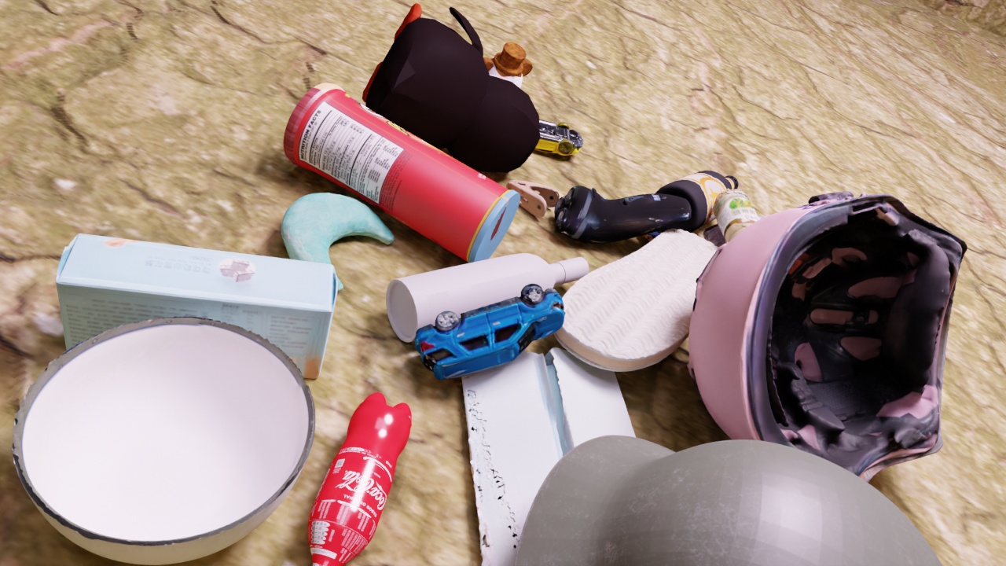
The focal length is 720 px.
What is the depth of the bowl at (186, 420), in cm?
42.5
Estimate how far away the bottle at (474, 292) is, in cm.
63.0
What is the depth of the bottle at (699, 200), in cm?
84.8
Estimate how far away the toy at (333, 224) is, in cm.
63.4
